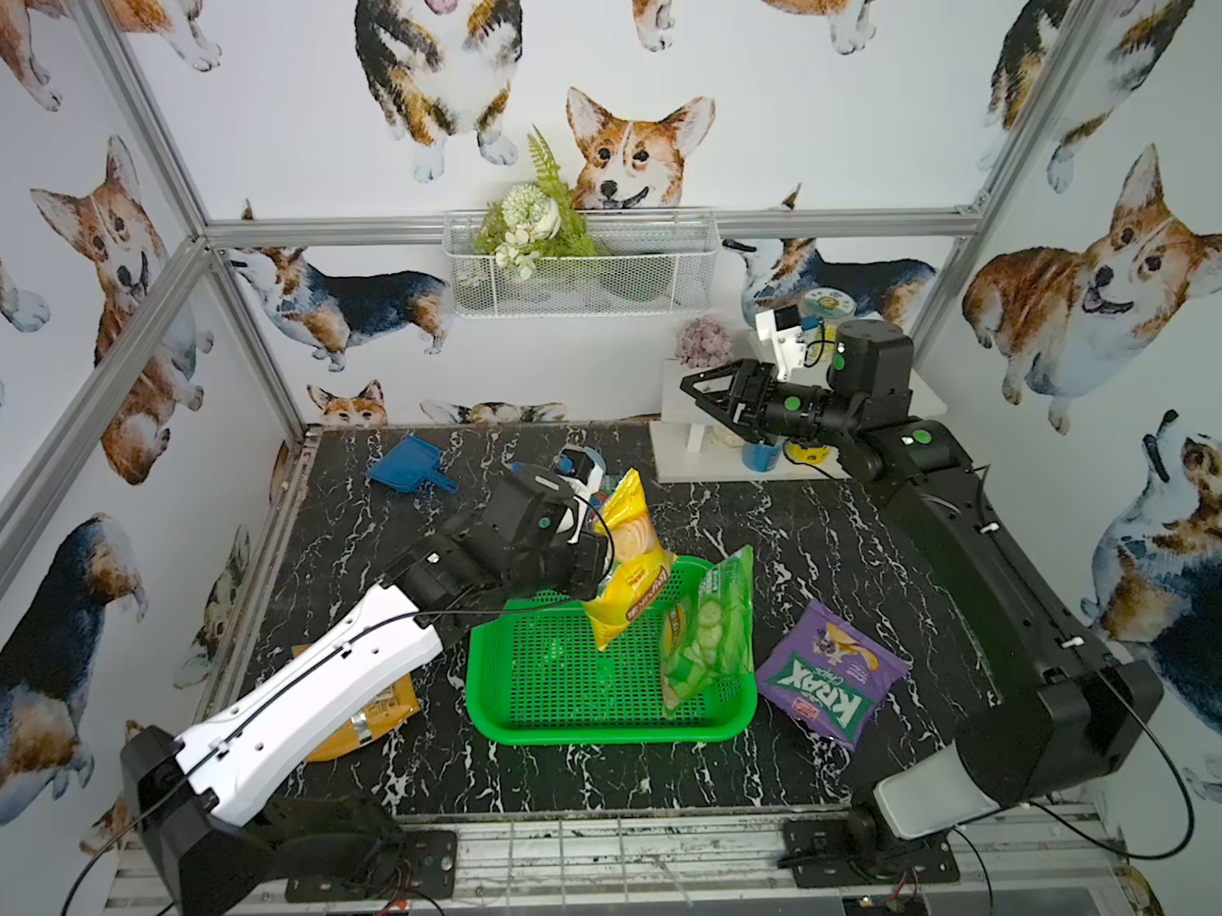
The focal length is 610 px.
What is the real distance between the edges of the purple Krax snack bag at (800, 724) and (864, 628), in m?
0.191
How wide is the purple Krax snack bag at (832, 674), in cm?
15.4
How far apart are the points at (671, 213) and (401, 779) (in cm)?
90.6
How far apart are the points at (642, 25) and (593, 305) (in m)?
0.422
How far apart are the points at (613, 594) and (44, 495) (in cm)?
60.0
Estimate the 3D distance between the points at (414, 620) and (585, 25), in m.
0.756
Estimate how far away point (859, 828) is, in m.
0.678
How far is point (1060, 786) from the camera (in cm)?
45.9
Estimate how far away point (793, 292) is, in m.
1.065
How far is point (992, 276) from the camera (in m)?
0.968
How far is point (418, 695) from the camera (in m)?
0.890
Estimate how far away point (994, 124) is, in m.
0.864
